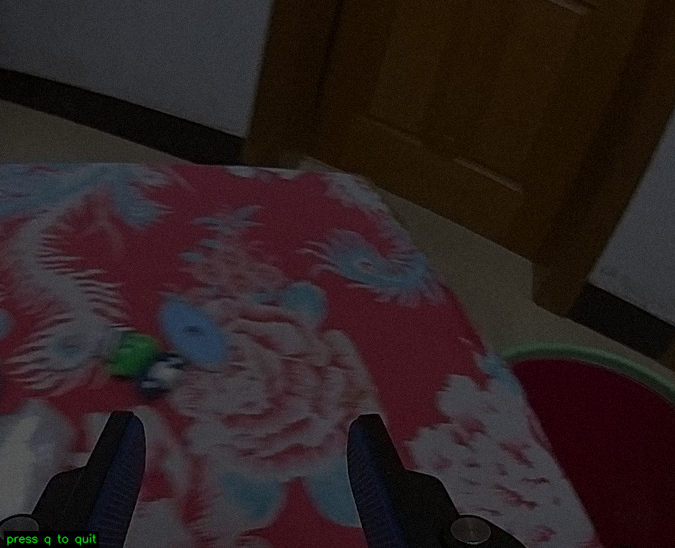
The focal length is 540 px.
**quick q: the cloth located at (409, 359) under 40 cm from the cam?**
Yes.

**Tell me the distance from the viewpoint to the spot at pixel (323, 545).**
Depth: 21.1 cm.

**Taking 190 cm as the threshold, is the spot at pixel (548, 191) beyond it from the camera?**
No.

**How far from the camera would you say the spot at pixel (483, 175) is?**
About 151.9 cm from the camera.

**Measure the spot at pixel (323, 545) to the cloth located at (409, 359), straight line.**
About 13.2 cm apart.

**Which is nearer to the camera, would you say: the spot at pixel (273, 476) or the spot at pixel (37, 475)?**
Closer: the spot at pixel (37, 475)

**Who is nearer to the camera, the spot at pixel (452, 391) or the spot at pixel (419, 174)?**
Pretty sure it's the spot at pixel (452, 391).

